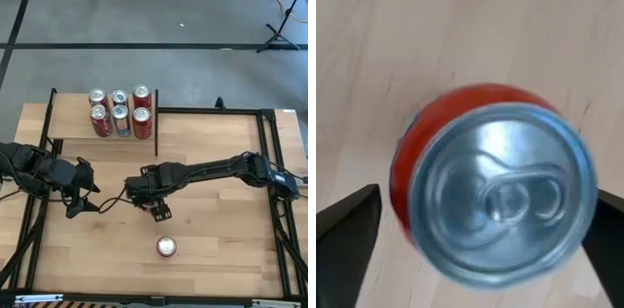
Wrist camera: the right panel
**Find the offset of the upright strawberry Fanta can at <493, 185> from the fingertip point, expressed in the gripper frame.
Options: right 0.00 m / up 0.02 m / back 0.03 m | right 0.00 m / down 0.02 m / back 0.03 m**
right 0.00 m / up 0.02 m / back 0.03 m

